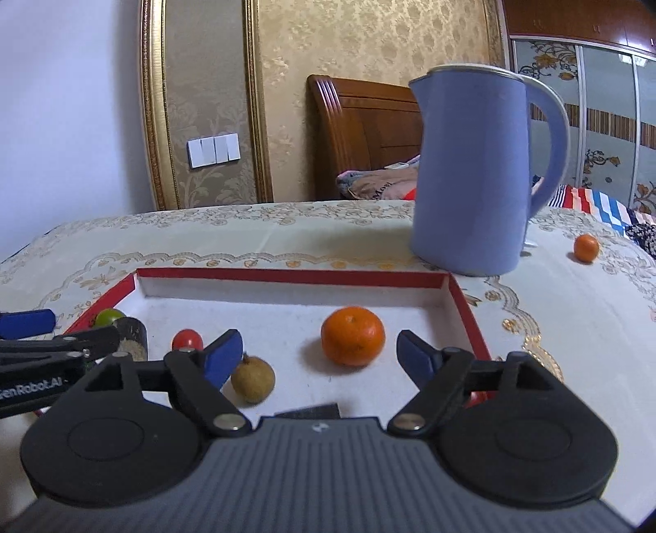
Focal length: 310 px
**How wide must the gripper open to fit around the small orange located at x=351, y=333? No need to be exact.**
45mm

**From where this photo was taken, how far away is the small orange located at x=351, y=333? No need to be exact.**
199mm

